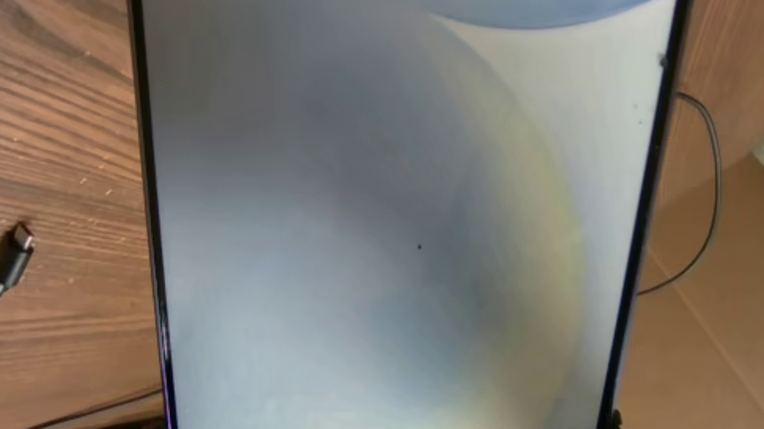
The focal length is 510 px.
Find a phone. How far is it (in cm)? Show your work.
Pixel: (403, 132)
Endpoints: (153, 268), (637, 268)
Size in the image = 637 - 153 = 484 px
Physical size ≈ 7.5 cm
Distance from the camera = focal length * physical size / size in the image = 510 * 7.5 / 484 = 7.9 cm
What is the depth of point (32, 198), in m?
0.20
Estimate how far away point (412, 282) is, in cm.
8.1
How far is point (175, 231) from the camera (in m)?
0.08
